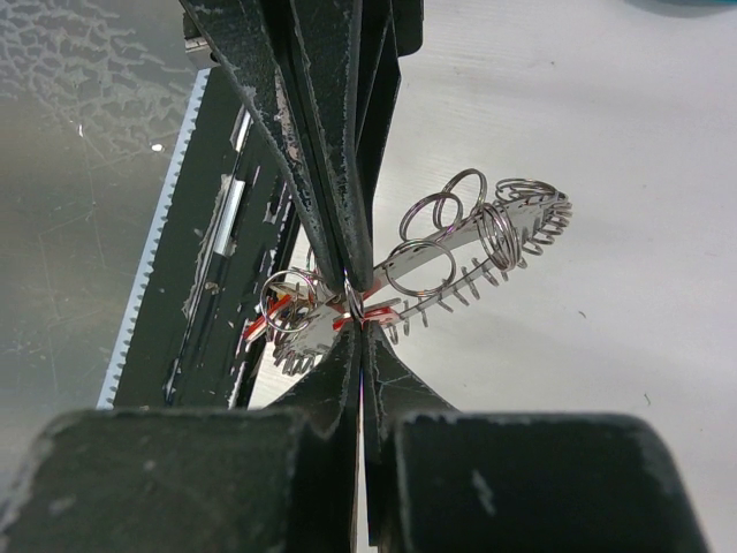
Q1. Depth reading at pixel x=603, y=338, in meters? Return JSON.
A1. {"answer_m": 0.349}

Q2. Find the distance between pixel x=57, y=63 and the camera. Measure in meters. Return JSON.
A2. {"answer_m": 0.453}

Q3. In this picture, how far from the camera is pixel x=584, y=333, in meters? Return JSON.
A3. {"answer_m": 0.352}

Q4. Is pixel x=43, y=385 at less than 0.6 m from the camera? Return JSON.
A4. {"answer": true}

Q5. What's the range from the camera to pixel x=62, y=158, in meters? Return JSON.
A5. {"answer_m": 0.441}

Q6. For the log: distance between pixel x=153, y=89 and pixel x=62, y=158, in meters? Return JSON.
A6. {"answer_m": 0.115}

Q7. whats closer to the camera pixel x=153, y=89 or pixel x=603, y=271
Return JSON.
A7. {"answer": "pixel x=603, y=271"}

